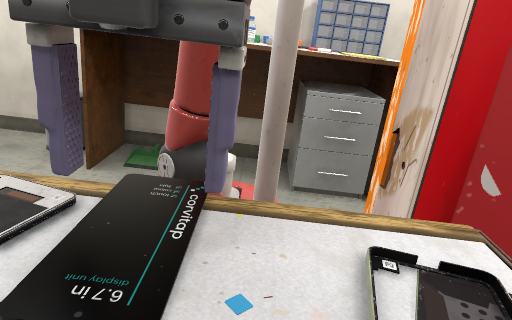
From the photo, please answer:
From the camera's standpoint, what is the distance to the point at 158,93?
7.922 ft

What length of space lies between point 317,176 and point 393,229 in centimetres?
178.8

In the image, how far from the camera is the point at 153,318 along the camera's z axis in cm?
16.1

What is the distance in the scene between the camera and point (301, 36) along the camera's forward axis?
229.4 cm

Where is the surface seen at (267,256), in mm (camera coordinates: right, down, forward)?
(7, 60, 219)

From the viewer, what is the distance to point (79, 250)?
0.199m

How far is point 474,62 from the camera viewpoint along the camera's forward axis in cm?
45.8

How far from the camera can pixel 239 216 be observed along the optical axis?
263 mm

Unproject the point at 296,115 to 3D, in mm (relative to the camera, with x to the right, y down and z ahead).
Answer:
(262, -288, 2288)

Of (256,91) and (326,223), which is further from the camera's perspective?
(256,91)

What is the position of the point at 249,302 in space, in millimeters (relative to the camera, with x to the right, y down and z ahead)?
(-3, 72, 180)

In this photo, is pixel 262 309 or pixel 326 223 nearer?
pixel 262 309

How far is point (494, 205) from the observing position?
17.95 inches

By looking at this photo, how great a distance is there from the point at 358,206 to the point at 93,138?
5.165ft

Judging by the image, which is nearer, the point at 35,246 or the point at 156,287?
the point at 156,287

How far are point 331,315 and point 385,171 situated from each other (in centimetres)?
73.3

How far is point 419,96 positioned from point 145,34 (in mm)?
545

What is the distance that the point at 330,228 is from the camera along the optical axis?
0.261 meters

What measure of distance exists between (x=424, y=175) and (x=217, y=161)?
0.454m

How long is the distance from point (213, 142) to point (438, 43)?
1.650ft

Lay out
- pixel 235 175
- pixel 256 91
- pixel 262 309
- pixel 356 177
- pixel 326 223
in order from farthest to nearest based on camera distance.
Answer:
pixel 256 91 → pixel 235 175 → pixel 356 177 → pixel 326 223 → pixel 262 309

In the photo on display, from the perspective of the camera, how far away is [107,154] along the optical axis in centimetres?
227.8

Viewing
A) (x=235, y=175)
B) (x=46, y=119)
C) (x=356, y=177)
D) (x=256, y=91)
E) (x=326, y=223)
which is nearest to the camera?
(x=46, y=119)
